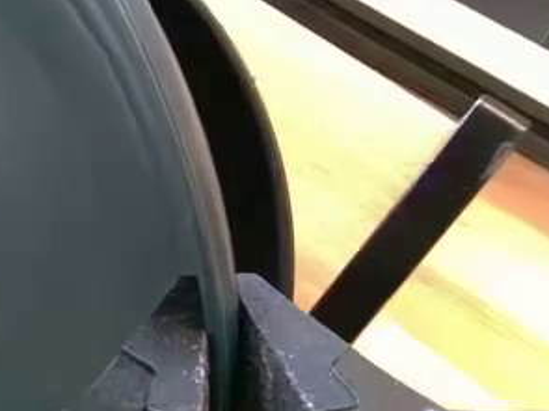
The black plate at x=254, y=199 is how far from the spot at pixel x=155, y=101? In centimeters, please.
About 5.9 cm
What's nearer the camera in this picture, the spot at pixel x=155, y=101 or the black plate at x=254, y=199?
The spot at pixel x=155, y=101
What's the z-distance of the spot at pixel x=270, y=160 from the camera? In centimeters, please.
About 14.0 cm
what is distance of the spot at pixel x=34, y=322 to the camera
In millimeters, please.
About 137 mm
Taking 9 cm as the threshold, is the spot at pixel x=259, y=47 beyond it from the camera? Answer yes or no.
Yes
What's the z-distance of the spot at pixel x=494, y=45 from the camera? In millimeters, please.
About 284 mm
